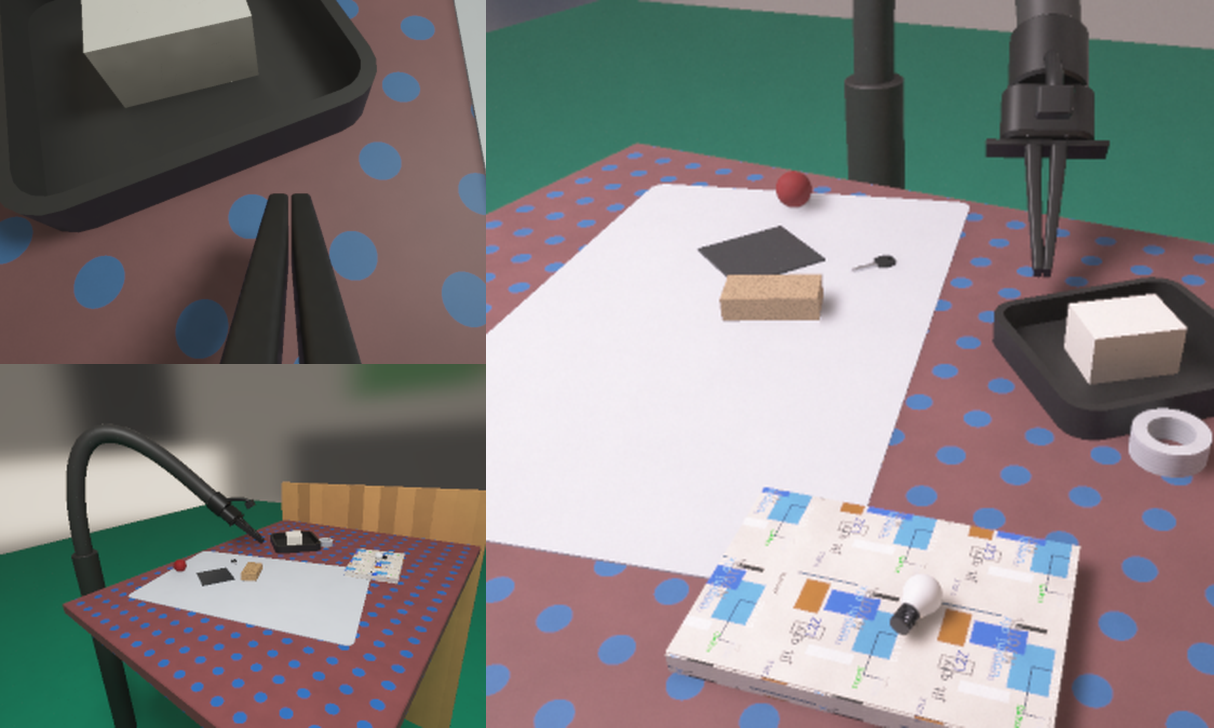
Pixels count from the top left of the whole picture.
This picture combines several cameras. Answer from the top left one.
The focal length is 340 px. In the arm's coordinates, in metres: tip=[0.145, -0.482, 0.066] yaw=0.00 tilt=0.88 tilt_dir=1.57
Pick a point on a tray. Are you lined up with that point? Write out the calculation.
Tray: pixel (99, 136)
Spot straight below the gripper: (289, 232)
Gap right in the image ≈ -0.094 m
Gap up in the image ≈ 0.047 m
Image right, in the arm's axes = (cos(yaw), sin(yaw)) = (cos(0.00), sin(0.00)) = (1.000, 0.000)
Image up, in the arm's axes = (-sin(yaw), cos(yaw)) = (0.000, 1.000)
Move = gap right × image right + gap up × image up = -0.094 × (1.000, 0.000) + 0.047 × (0.000, 1.000) = (-0.094, 0.047) m
Target = tip + move = (0.145, -0.482) + (-0.094, 0.047) = (0.051, -0.435) m
Length of the move = √((-0.094)² + 0.047²) = 0.105 m
Lined up (within 0.02 m)? 0.105 ≥ 0.02, so no
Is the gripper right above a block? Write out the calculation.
Block: pixel (168, 25)
Spot straight below the gripper: (289, 232)
Gap right in the image ≈ -0.053 m
Gap up in the image ≈ 0.079 m
Image right, in the arm's axes = (cos(yaw), sin(yaw)) = (cos(0.00), sin(0.00)) = (1.000, 0.000)
Image up, in the arm's axes = (-sin(yaw), cos(yaw)) = (0.000, 1.000)
Move = gap right × image right + gap up × image up = -0.053 × (1.000, 0.000) + 0.079 × (0.000, 1.000) = (-0.053, 0.079) m
Target = tip + move = (0.145, -0.482) + (-0.053, 0.079) = (0.092, -0.403) m
Length of the move = √((-0.053)² + 0.079²) = 0.095 m
Lined up (within 0.02 m)? 0.095 ≥ 0.02, so no
